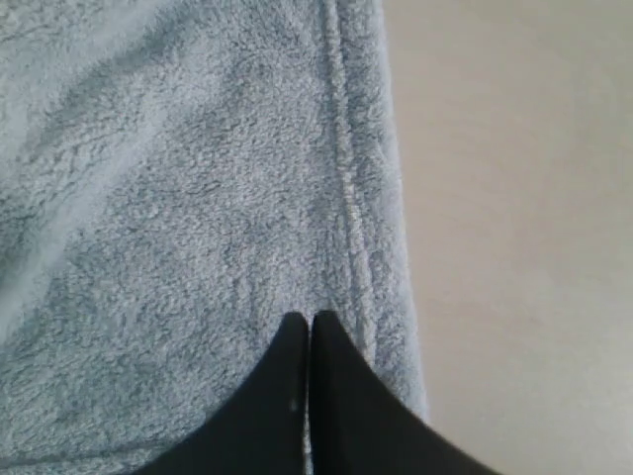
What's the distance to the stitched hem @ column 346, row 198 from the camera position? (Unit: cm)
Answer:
About 17 centimetres
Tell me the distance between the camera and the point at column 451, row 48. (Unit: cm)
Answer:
About 18 centimetres
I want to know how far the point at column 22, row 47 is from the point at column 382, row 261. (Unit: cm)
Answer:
About 13 centimetres
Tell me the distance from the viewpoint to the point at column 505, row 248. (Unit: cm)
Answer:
About 18 centimetres
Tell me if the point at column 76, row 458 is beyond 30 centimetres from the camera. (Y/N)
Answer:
N
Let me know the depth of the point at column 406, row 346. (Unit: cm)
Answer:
About 17 centimetres
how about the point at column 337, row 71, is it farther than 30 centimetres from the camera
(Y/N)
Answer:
N
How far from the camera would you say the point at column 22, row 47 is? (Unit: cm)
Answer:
About 15 centimetres
